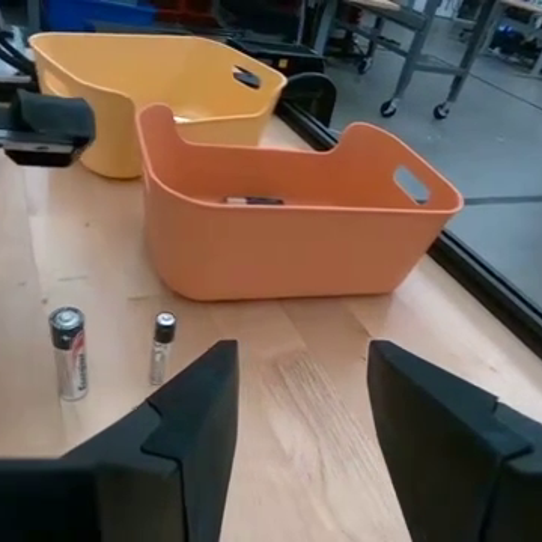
Would a person facing the camera need to reach to their left to get the yellow bin located at <122, 70>?
No.
With pixel x increasing to the right, is the image centre's x minus the yellow bin located at <122, 70>'s x-coordinate positive or negative?
Positive.
